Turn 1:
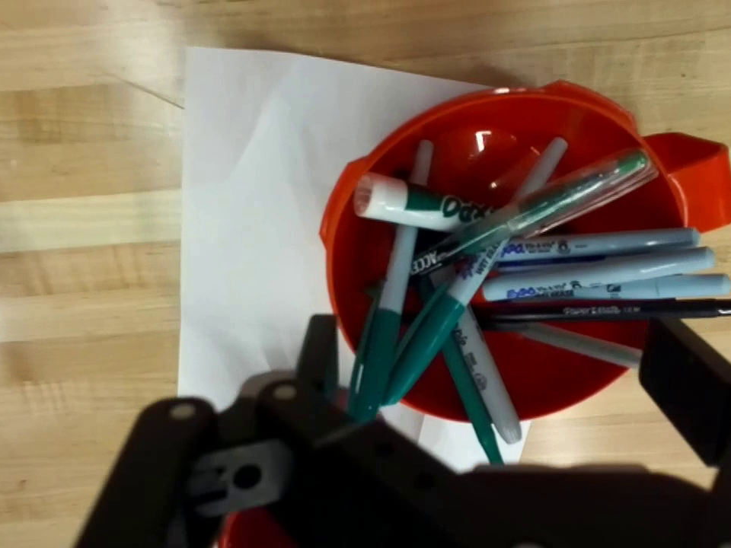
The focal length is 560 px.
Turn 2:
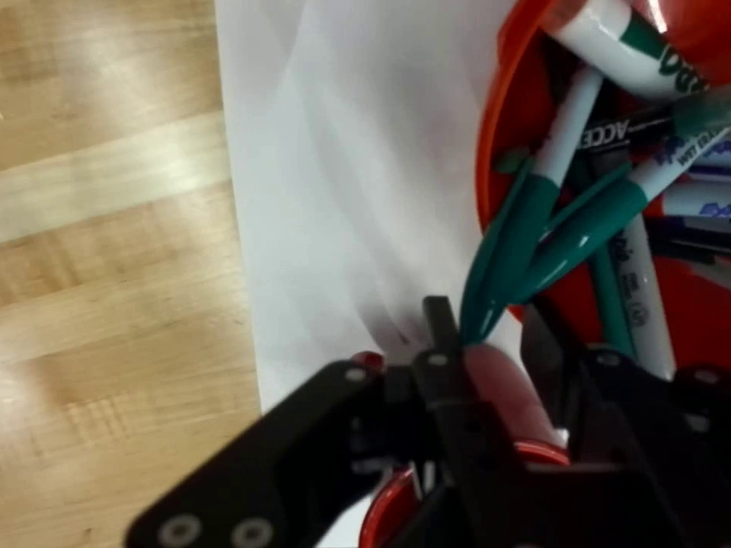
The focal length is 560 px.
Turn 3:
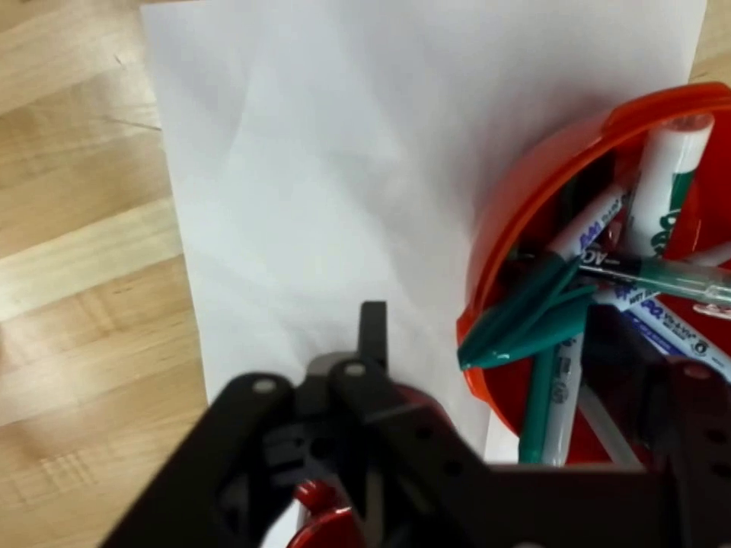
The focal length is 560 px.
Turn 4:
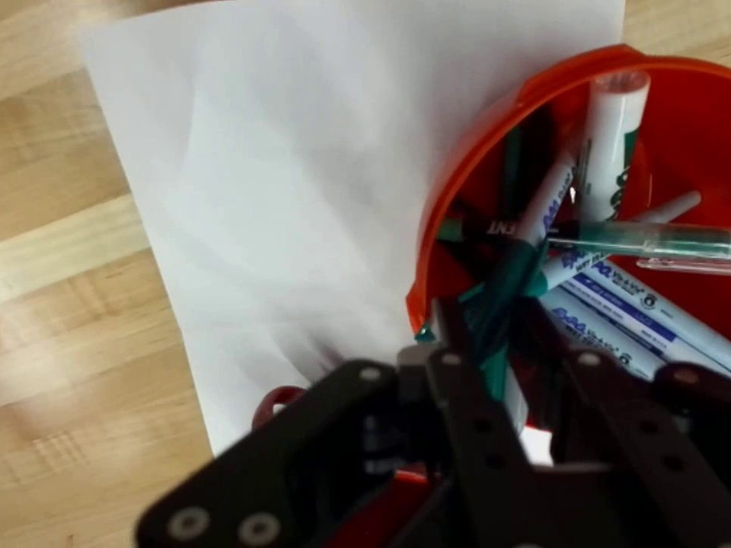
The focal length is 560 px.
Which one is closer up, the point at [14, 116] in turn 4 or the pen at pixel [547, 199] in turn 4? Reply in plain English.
The pen at pixel [547, 199] in turn 4 is the nearer one.
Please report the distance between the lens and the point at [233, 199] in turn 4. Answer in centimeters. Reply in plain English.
Depth: 25.5 cm.
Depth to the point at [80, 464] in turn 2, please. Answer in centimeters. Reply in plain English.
Its depth is about 28.0 cm.
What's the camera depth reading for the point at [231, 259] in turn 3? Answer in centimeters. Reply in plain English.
Depth: 25.7 cm.
